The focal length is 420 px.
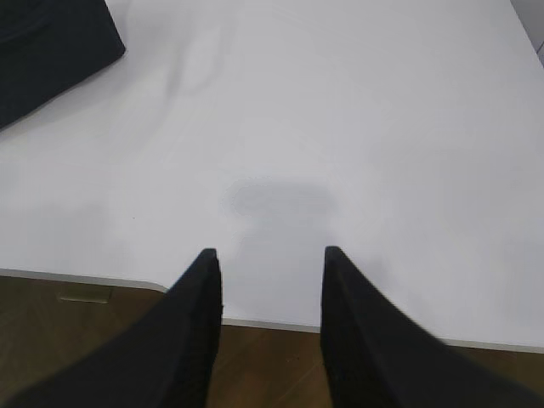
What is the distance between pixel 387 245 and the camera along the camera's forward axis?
40.0 centimetres

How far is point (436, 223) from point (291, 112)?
20.3cm

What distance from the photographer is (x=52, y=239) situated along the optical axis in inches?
15.01

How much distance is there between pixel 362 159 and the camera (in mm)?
459

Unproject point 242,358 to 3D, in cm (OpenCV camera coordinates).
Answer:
(-7.9, 43.1, 106.6)

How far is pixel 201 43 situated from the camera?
555 millimetres

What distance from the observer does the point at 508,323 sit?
364 mm

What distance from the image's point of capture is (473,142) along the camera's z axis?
0.485 metres

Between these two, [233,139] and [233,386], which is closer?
[233,139]

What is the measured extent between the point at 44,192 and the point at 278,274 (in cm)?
24.1

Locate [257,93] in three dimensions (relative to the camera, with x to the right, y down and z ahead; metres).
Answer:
(-0.019, -0.115, 0.507)

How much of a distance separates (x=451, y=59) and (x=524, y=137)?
0.483ft

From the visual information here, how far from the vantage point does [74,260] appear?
371 millimetres

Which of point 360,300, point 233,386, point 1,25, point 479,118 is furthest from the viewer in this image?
point 233,386

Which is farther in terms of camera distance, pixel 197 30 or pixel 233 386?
pixel 233 386

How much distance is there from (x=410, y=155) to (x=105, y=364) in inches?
17.43

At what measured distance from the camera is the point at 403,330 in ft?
0.255
